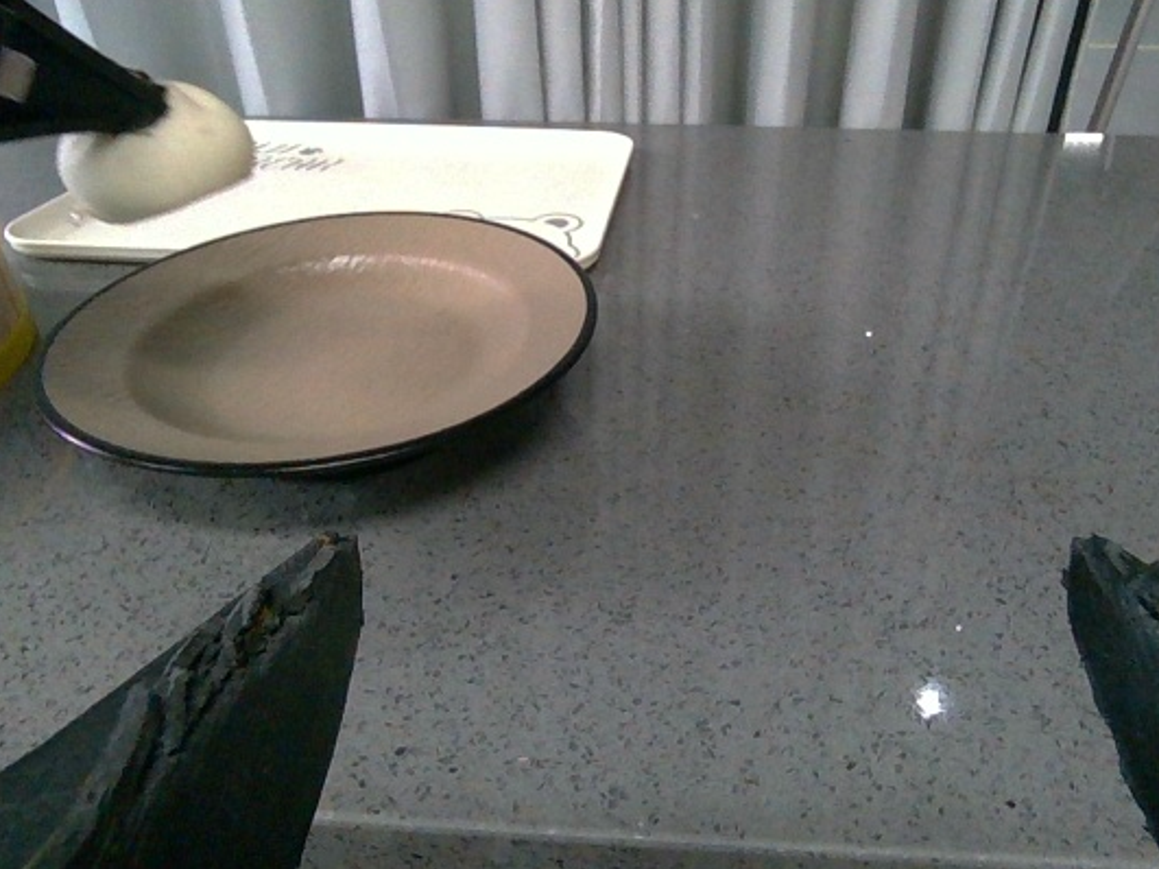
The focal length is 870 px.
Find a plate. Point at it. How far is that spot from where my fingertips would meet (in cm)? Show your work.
Where the fingertips would meet: at (693, 559), depth ≈ 10.0 cm
Plate: at (330, 343), depth ≈ 40.4 cm
Ahead = object depth − fingertip depth = 40.4 − 10.0 = 30.4 cm
Right of the fingertips ≈ -14.5 cm
Down from the fingertips ≈ -3.2 cm
Total distance = √(ahead² + right² + down²) = √(30.4² + (-14.5)² + (-3.2)²) = 33.8 cm
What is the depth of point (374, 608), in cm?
28.9
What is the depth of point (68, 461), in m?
0.360
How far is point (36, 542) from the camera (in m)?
0.318
